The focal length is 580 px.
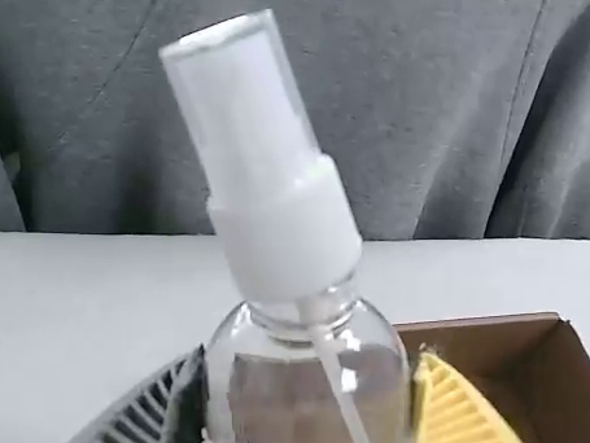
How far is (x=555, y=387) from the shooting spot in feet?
1.00

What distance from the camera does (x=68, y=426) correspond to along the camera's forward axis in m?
0.29

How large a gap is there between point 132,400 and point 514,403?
0.27m

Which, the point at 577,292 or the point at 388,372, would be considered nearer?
the point at 388,372

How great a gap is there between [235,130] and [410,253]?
13.86 inches

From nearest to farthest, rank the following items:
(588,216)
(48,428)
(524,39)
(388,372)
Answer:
(388,372) < (48,428) < (524,39) < (588,216)

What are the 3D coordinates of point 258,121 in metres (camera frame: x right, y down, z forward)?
(-0.005, -0.014, 0.083)

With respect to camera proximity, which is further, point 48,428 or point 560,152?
point 560,152

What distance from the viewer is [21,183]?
469mm

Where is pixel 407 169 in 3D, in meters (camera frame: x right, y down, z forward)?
(0.075, -0.035, 0.396)

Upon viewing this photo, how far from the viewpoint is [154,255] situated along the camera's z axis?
0.40 metres

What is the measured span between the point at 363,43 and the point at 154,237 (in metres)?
0.19

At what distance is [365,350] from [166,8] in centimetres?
31.9

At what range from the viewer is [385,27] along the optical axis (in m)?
0.35

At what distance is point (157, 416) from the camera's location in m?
0.10

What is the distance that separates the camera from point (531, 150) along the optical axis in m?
0.41

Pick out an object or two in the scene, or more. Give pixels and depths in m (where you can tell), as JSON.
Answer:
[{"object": "clear bottle", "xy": [304, 441]}, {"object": "grey cloth", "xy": [375, 79], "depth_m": 0.367}]

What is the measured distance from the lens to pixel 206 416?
0.370 ft
